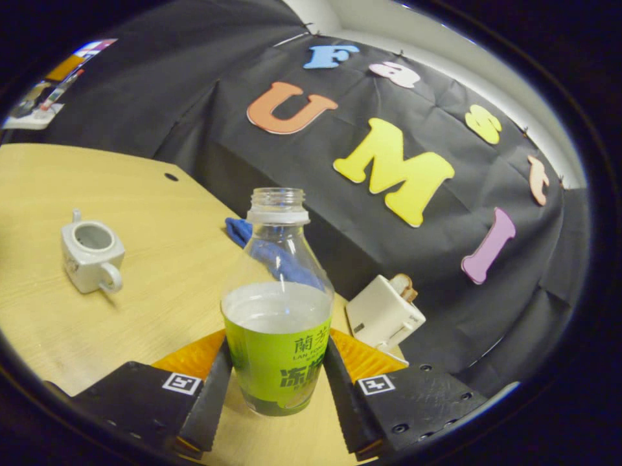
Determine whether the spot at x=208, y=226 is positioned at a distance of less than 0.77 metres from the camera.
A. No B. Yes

B.

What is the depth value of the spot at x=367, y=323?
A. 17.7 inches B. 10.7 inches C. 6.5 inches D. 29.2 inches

A.

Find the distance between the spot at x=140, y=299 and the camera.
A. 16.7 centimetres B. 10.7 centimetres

A.

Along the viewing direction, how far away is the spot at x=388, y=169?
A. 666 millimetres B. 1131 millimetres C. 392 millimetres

A.

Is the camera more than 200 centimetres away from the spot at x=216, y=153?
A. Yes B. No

B.

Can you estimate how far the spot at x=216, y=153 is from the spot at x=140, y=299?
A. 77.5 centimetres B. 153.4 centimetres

A.

